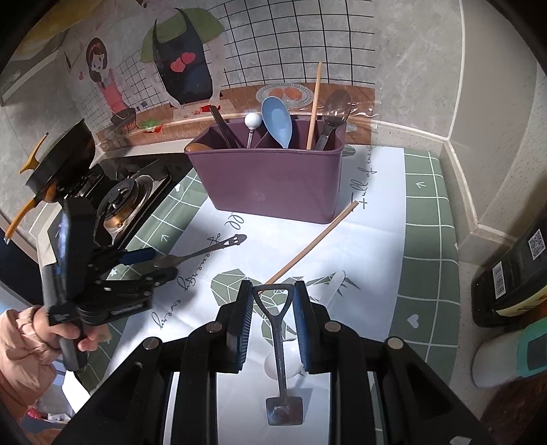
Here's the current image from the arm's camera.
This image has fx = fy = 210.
> How far away does point (310, 223) sit from the point where this was shot? Report lengths in centimeters.
Roughly 26.4 cm.
> Tell me how far into the scene point (116, 94) sits, measured from the camera. Report lengths in centimeters.
Depth: 43.9 cm.
> What's the distance to point (218, 227) from the camera position? Report lengths in centimeters.
Maybe 29.1 cm.
